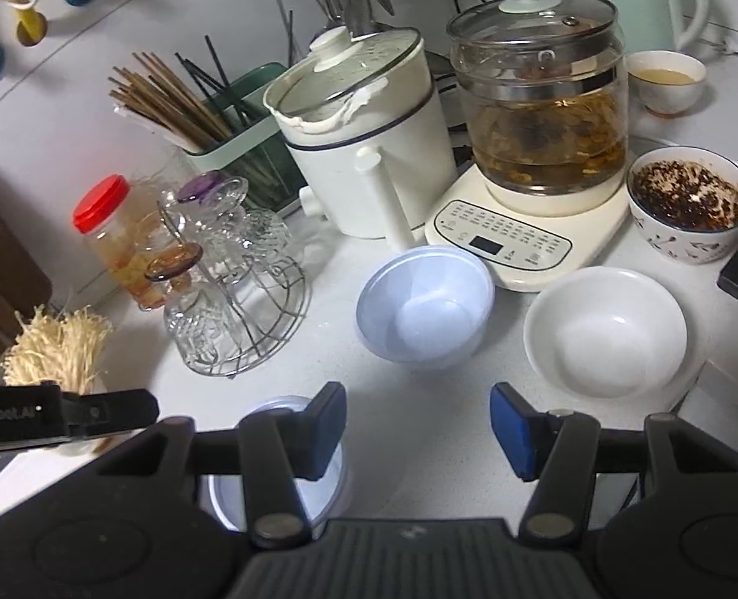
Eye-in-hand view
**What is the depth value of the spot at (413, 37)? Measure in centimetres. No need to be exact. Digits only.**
39

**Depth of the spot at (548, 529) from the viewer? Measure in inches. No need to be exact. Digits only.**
2

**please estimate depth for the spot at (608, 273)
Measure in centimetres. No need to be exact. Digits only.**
32

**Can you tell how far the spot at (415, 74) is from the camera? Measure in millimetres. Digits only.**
392

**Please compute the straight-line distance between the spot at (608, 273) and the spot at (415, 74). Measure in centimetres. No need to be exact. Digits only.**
25

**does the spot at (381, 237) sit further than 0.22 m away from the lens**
yes

